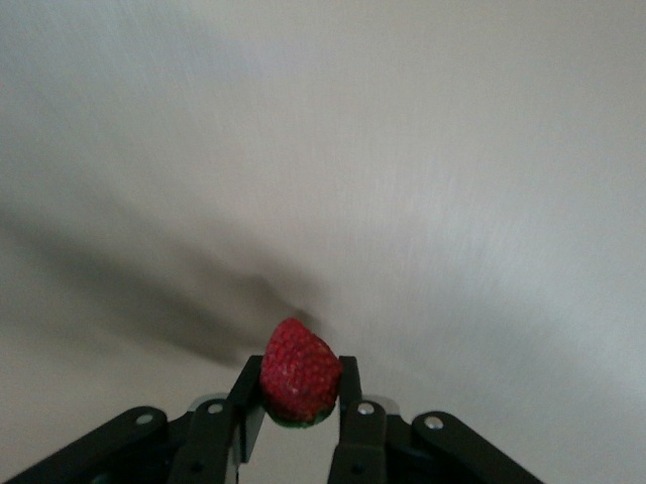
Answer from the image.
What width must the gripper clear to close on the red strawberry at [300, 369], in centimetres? About 2.9 centimetres, judging by the image.
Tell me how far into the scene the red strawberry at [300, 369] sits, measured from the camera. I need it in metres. I'd estimate 0.133 metres.
